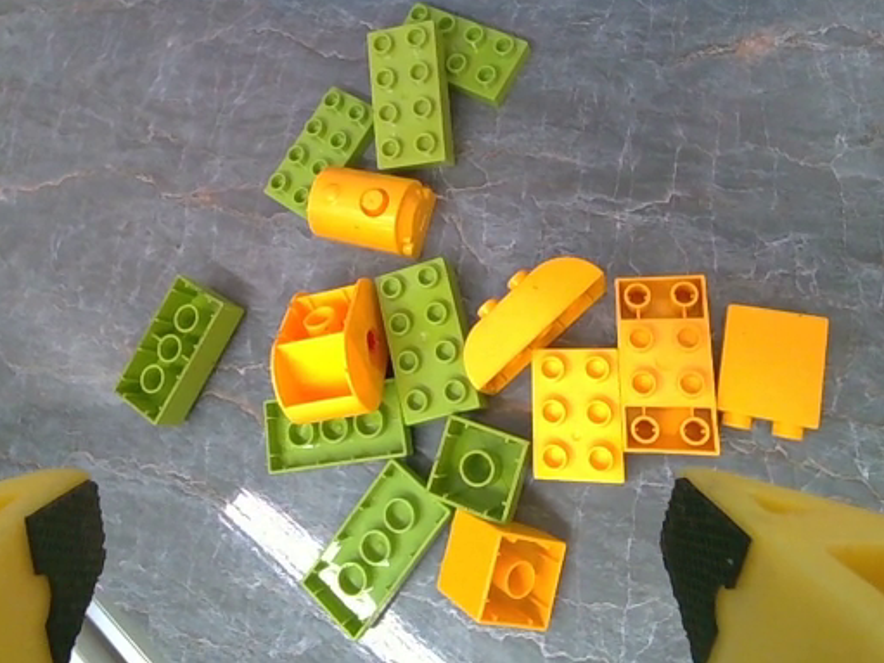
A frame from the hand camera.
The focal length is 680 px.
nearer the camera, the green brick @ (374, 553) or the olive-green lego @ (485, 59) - The green brick
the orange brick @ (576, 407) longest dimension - 4.6 cm
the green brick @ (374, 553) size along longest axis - 6.2 cm
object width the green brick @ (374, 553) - 3.3 cm
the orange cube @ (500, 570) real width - 4.2 cm
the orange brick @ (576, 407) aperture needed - 3.1 cm
